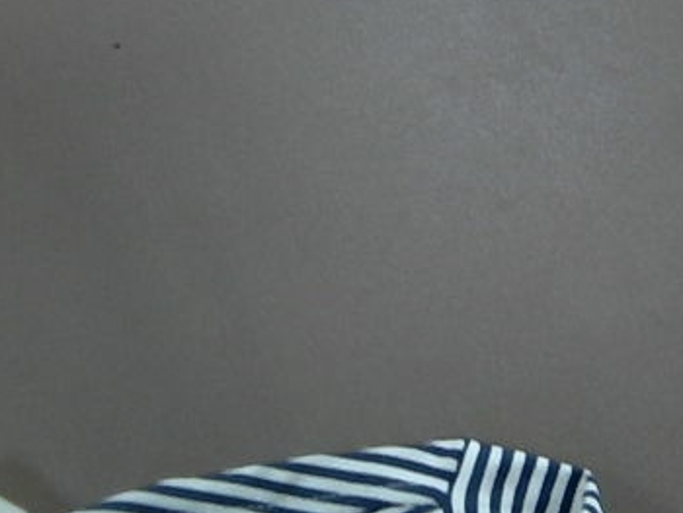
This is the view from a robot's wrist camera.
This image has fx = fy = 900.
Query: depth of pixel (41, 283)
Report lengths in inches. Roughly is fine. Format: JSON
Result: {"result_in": 12}
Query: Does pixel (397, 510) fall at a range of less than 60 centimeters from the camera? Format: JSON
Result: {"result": true}
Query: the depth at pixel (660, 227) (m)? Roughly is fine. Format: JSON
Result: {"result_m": 0.25}
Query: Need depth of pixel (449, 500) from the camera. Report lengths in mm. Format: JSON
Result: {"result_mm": 234}
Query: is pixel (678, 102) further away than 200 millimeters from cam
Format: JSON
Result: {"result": true}
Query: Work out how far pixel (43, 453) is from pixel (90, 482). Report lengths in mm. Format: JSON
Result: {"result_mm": 18}
